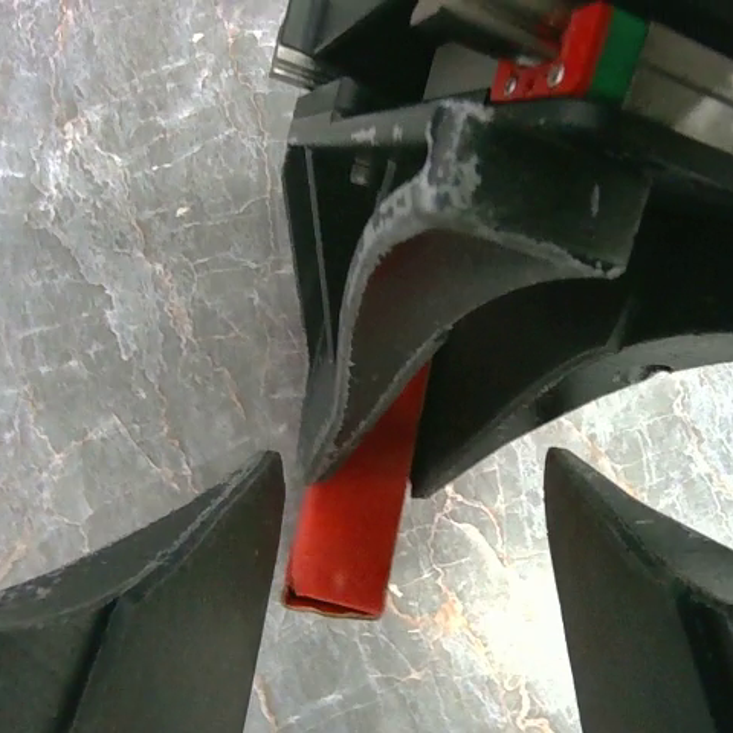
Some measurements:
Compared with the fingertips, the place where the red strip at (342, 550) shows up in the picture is lower.
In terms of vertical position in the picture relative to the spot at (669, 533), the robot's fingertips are further up.
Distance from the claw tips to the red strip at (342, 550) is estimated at 3 cm.
